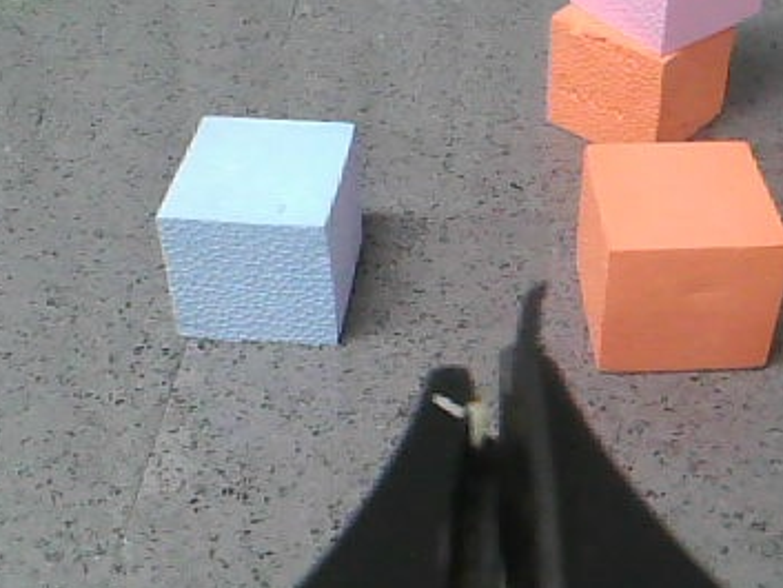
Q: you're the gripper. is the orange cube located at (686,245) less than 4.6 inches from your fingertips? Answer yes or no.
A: No.
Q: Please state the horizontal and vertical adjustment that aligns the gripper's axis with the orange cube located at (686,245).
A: Right: 2.6 inches; down: 3.4 inches.
